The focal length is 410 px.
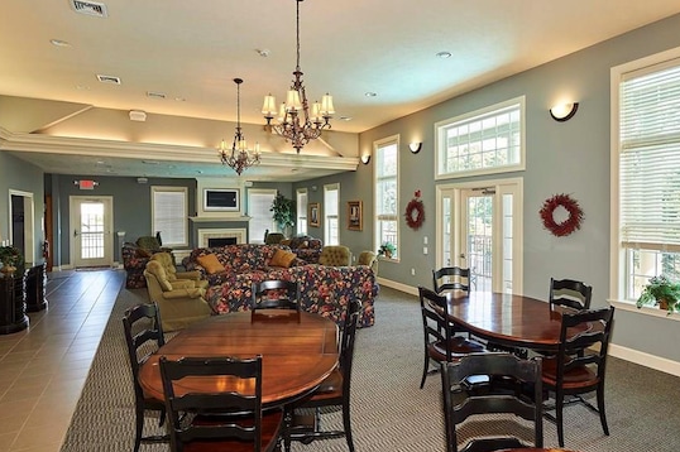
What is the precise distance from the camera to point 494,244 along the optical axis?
6009 mm

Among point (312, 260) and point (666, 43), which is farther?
point (312, 260)

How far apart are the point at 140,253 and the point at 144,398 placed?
6.58m

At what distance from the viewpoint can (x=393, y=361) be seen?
4377mm

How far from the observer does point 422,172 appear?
24.7 ft

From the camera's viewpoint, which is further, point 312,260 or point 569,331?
point 312,260

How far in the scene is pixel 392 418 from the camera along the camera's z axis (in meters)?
3.19

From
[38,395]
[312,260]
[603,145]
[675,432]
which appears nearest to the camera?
[675,432]

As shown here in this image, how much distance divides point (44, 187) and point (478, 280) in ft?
37.6

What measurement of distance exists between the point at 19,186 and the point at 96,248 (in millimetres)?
4486

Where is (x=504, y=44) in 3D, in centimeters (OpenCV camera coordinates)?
(192, -211, 456)

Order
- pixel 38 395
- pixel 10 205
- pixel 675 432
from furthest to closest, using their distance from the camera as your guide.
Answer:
pixel 10 205 → pixel 38 395 → pixel 675 432

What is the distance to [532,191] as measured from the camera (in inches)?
210

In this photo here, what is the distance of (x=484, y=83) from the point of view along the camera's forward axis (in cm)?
597

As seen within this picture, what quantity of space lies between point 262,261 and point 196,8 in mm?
5208

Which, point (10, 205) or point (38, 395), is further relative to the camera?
point (10, 205)

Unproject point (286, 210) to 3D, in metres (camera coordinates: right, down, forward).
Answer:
(-1.77, -0.54, 13.71)

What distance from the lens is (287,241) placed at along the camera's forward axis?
34.5ft

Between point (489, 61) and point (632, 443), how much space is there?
4.33 metres

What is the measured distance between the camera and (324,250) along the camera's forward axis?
910 centimetres

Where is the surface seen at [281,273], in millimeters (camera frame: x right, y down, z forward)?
(-725, 592, 5145)

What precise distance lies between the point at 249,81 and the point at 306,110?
254 centimetres

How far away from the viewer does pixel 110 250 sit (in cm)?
1234
